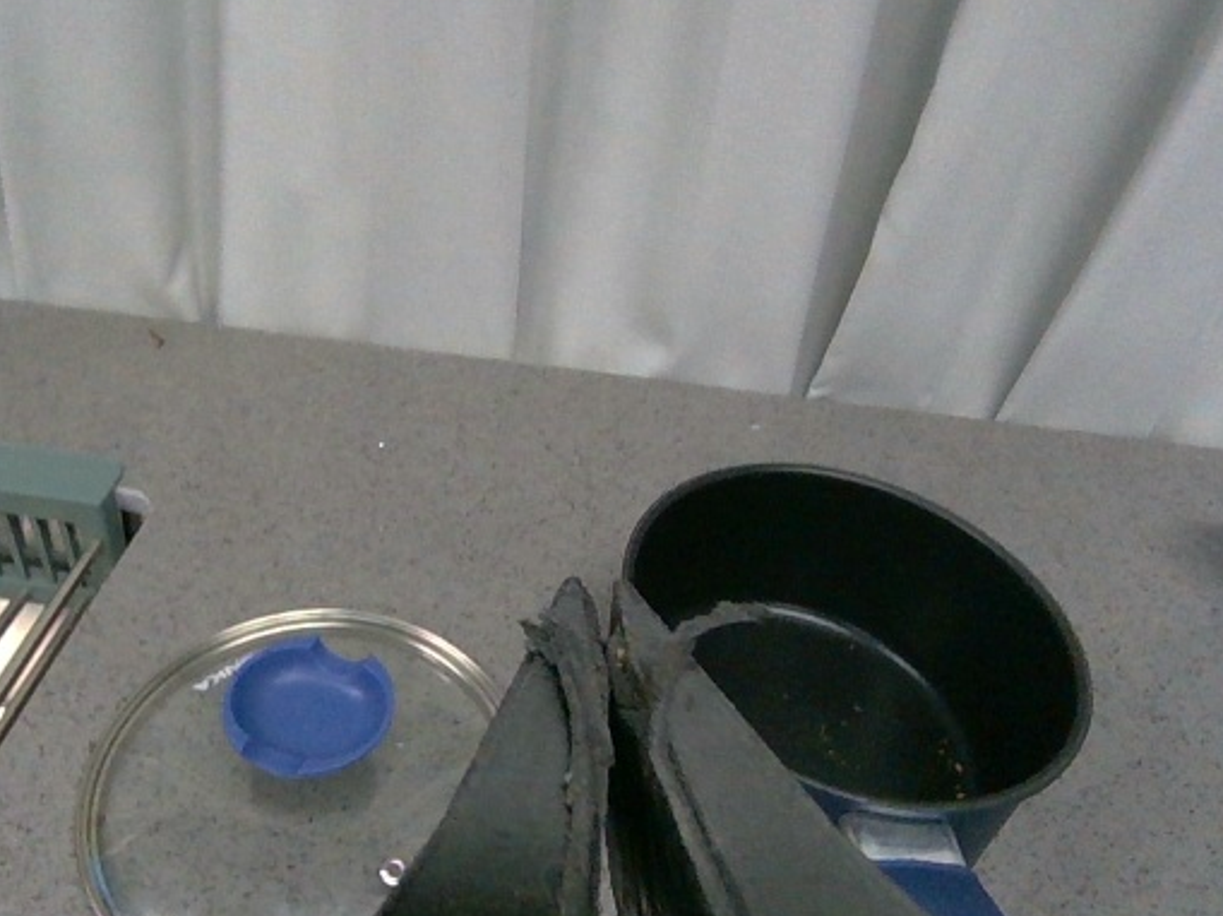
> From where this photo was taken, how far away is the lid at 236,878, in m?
0.342
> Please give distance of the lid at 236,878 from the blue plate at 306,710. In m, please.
0.065
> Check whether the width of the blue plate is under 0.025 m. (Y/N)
N
